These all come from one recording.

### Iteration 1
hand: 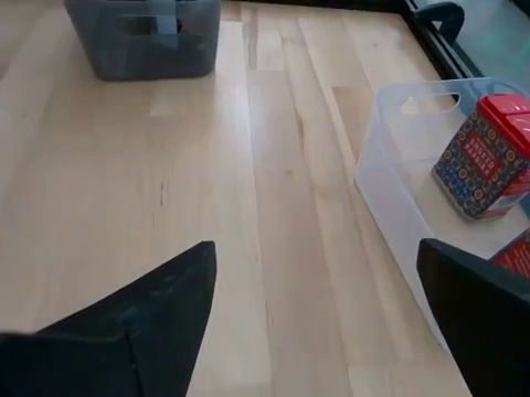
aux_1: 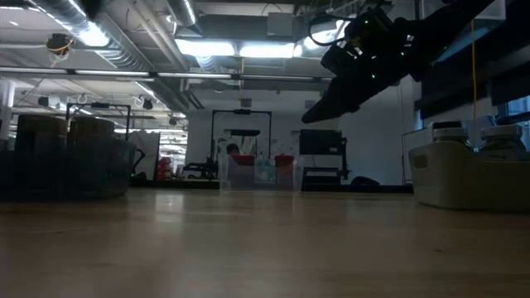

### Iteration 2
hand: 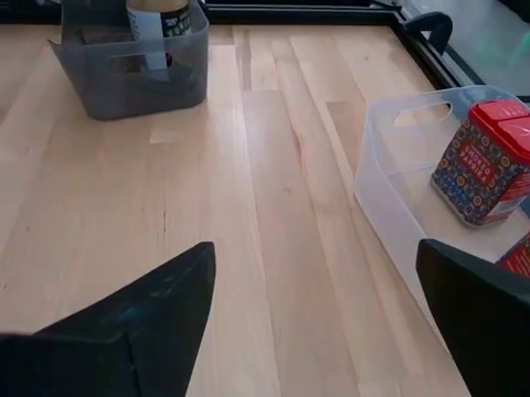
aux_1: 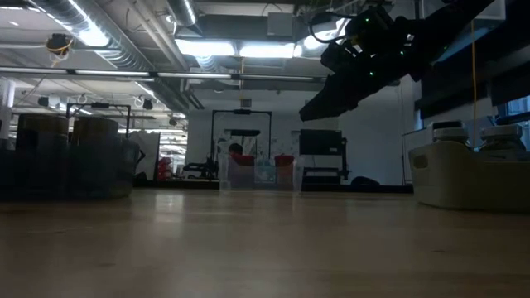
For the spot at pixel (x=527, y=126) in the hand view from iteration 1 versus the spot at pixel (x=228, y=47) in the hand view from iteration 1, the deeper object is the spot at pixel (x=228, y=47) in the hand view from iteration 1.
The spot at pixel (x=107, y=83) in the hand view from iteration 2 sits 34 cm from the camera.
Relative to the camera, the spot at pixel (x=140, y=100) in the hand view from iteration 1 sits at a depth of 36 cm.
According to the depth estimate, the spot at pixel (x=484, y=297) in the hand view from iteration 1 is 7 cm from the camera.
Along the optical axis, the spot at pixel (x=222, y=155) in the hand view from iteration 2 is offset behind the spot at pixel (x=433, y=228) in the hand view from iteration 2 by 5 cm.
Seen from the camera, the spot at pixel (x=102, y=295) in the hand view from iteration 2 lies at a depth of 25 cm.
